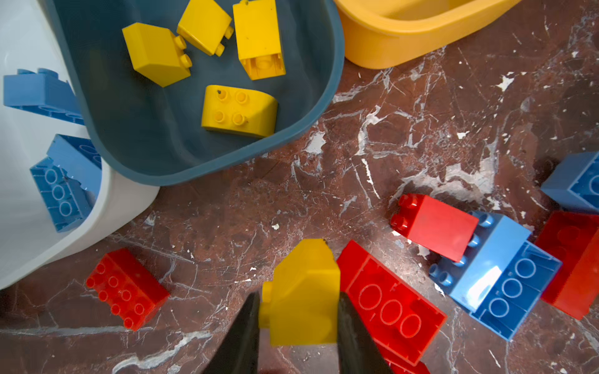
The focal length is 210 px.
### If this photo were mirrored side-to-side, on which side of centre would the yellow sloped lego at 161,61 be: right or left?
right

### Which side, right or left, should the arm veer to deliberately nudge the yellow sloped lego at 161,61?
left

